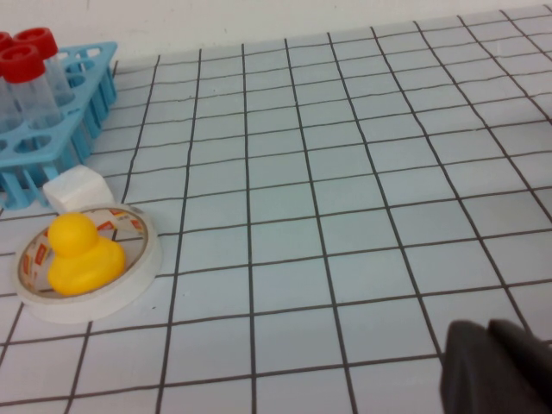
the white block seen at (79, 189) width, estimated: 4.1 centimeters
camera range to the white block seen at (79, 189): 36.9 centimeters
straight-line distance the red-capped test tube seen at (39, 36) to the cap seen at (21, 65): 3.8 centimeters
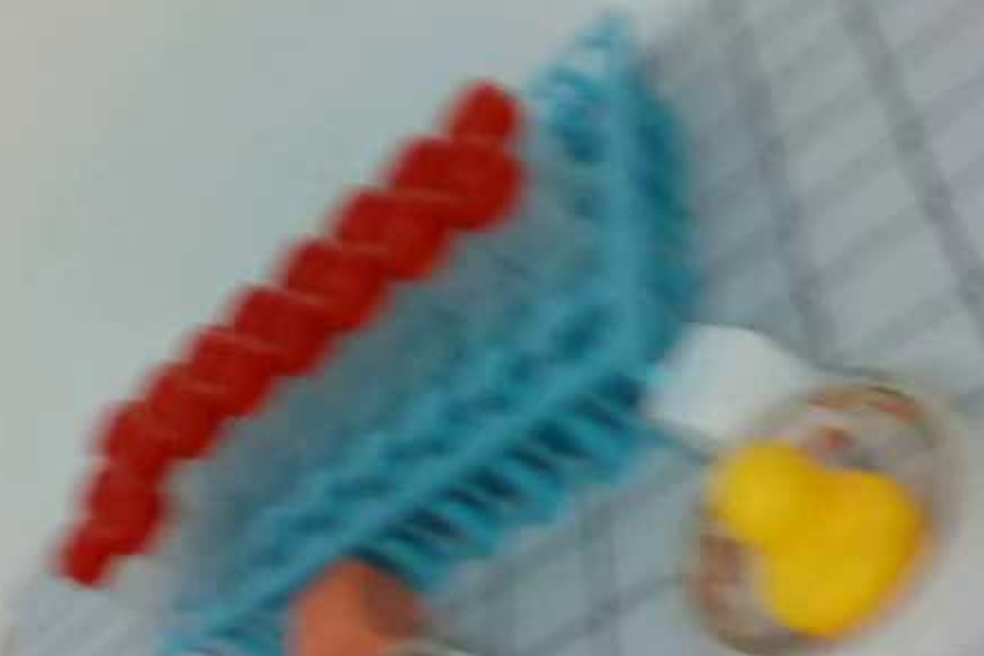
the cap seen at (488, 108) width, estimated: 2.4 centimeters
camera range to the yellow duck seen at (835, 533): 33.9 centimeters
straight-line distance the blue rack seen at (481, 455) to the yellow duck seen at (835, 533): 13.4 centimeters
